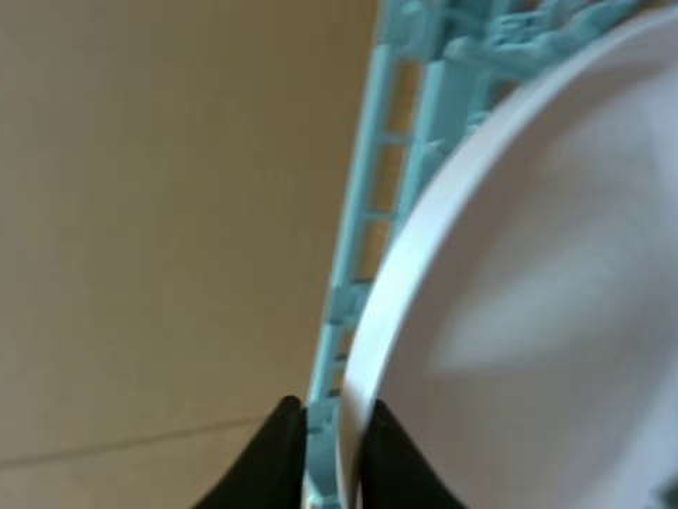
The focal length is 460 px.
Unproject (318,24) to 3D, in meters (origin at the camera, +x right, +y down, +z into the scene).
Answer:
(-0.017, -0.187, 0.372)

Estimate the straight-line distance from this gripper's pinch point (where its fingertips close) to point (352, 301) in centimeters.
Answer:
23.9

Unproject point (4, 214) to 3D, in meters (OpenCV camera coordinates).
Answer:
(-0.224, -0.027, 0.302)

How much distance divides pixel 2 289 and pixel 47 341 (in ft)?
0.167

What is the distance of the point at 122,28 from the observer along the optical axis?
305 mm

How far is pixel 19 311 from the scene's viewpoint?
1.064 ft

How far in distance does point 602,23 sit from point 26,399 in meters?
0.454

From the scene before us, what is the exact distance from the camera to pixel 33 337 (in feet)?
1.098

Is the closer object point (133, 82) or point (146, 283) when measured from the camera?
point (133, 82)

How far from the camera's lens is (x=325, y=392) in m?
0.345

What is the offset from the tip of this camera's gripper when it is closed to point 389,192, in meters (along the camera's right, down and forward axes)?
(0.038, -0.078, 0.233)

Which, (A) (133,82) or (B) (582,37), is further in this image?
(A) (133,82)

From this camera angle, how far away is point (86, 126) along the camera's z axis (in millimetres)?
311

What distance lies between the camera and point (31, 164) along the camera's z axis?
30.2 cm

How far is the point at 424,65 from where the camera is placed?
0.307m

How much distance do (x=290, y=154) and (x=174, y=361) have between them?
206mm

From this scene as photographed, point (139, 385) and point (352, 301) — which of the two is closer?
point (352, 301)

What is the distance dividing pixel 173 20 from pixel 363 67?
16.2cm

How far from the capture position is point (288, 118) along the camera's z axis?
0.383 meters

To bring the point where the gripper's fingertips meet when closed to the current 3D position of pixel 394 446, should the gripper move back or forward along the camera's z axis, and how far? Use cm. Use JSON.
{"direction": "back", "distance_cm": 2.4}

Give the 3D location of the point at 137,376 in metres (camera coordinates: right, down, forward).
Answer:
(-0.172, 0.104, 0.387)

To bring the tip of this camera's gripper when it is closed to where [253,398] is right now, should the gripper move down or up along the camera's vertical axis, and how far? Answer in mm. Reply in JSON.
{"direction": "down", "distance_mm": 109}

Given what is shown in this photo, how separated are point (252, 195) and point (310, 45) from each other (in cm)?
13.1

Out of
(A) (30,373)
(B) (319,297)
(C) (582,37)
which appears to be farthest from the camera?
(B) (319,297)

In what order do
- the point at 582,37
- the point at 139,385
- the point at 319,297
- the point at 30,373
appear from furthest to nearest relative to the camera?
the point at 319,297 > the point at 139,385 > the point at 30,373 > the point at 582,37

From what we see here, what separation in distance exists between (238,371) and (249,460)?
1.273 ft

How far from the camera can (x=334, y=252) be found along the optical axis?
0.446 m
